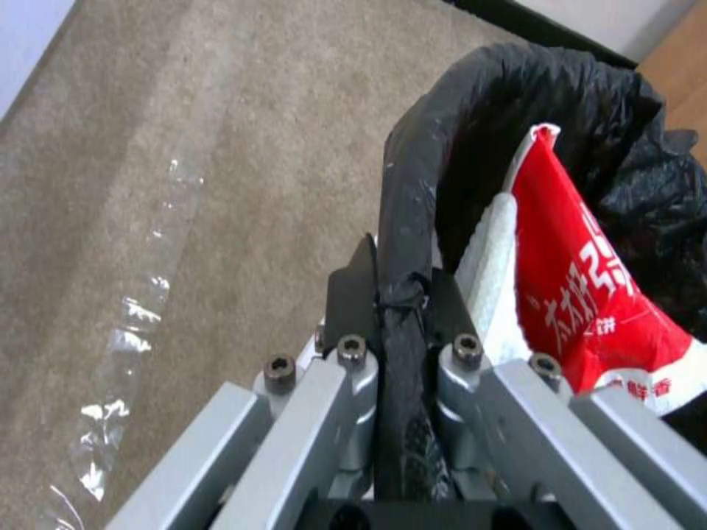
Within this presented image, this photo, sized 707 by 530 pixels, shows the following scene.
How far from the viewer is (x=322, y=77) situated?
0.64 meters

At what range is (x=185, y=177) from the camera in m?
0.52

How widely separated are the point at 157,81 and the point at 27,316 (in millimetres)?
300

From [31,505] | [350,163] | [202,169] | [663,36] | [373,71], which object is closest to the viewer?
[31,505]

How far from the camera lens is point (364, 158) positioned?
610mm

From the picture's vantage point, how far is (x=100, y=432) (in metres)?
0.40

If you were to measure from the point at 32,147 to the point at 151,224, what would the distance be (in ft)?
0.55

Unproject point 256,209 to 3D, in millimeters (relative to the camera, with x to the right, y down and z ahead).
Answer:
(-142, -59, 530)

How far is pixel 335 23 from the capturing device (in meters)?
0.69

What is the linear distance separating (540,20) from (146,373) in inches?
35.86

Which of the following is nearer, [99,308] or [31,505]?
[31,505]

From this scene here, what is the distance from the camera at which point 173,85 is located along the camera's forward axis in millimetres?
556

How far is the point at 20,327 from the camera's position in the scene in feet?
1.34

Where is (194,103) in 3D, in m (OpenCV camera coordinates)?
(-0.247, -0.185, 0.556)

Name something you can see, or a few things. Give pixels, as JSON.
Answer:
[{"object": "red-and-white wrapper", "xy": [582, 294]}, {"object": "clear plastic strip", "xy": [132, 332]}]

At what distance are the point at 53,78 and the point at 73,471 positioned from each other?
405mm

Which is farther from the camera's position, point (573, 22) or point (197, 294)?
point (573, 22)

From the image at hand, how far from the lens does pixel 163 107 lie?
540mm
